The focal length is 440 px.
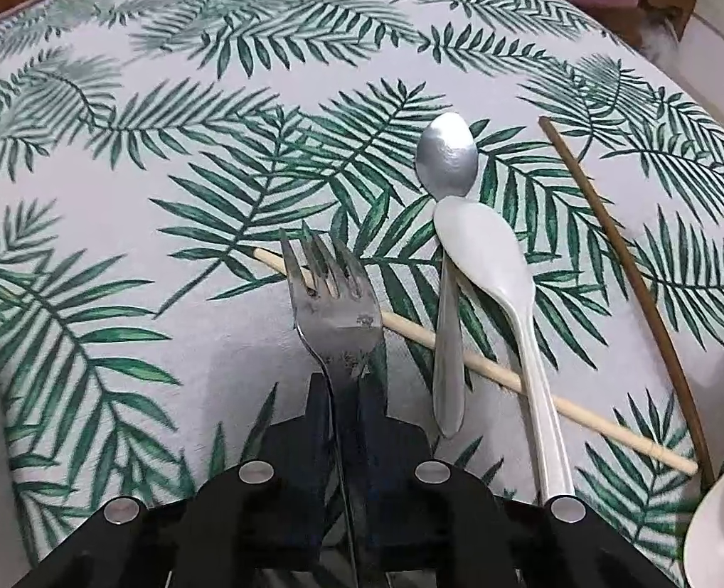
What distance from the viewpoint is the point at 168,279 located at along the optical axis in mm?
156

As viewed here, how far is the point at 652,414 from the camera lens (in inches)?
5.45

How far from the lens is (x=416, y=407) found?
0.138 metres

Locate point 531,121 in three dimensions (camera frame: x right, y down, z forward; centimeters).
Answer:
(9.7, -9.6, 22.0)

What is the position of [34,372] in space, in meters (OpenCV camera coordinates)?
(-0.125, 0.032, 0.132)

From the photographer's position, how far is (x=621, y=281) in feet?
0.554

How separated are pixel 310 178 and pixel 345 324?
0.078m

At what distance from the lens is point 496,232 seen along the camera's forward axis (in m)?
0.159

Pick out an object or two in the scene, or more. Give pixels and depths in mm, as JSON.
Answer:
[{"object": "metal spoon", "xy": [449, 186], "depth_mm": 181}, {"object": "metal fork", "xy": [335, 294], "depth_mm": 148}, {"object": "dark chopstick", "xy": [633, 277], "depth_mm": 167}, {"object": "light chopstick", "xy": [488, 372], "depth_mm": 143}, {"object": "white plastic spoon", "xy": [495, 265], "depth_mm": 150}]

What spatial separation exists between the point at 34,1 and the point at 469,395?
1.169 metres

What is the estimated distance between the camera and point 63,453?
11.9 centimetres

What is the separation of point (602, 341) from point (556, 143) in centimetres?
11.4

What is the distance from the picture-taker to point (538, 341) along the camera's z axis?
0.152m

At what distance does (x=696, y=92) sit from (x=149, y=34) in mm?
1789

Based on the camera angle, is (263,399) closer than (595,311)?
Yes

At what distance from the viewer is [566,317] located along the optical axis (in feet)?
0.519

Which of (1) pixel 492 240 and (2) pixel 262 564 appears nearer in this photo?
(2) pixel 262 564

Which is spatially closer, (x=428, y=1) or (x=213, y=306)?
(x=213, y=306)
